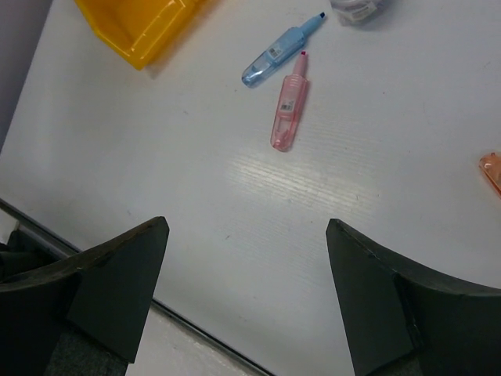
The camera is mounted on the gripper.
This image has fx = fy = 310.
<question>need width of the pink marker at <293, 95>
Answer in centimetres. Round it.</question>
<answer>approximately 3 cm</answer>
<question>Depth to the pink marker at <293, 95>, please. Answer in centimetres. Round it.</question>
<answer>approximately 33 cm</answer>
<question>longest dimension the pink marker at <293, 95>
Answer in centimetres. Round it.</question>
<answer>approximately 12 cm</answer>
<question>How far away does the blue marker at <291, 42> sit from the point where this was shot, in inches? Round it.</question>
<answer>approximately 14 in</answer>
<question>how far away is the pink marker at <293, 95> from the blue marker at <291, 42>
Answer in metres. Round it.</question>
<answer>approximately 0.06 m</answer>
